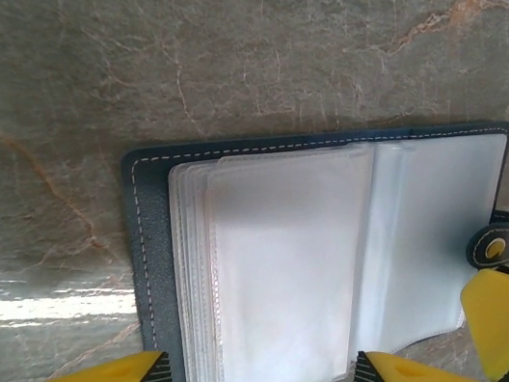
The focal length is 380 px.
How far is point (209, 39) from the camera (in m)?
0.104
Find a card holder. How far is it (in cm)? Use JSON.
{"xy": [150, 314], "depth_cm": 12.3}
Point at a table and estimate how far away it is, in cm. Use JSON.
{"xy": [242, 64], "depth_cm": 10.9}
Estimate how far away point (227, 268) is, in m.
0.118
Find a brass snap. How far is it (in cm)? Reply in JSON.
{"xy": [496, 249], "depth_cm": 15.8}
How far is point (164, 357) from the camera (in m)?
0.088
